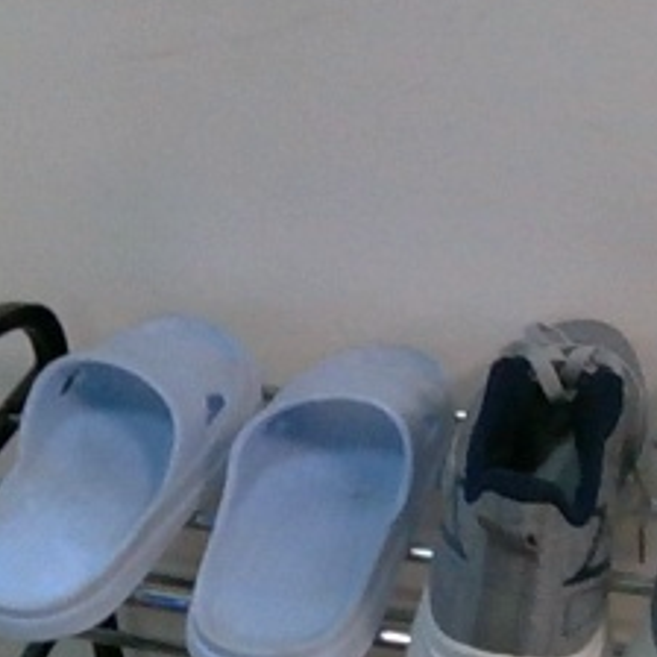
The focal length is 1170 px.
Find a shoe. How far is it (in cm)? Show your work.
Pixel: (508, 620)
Opposite edges: (443, 518), (611, 544)
Size in pixels = √((611 − 443)² + (544 − 518)²) = 170 px
Actual size ≈ 6.7 cm
Depth = focal length × actual size ÷ size in pixels = 1170 × 6.7 ÷ 170 = 46.1 cm
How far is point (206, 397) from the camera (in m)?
0.566
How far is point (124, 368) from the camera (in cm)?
54.9
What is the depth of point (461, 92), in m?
0.563
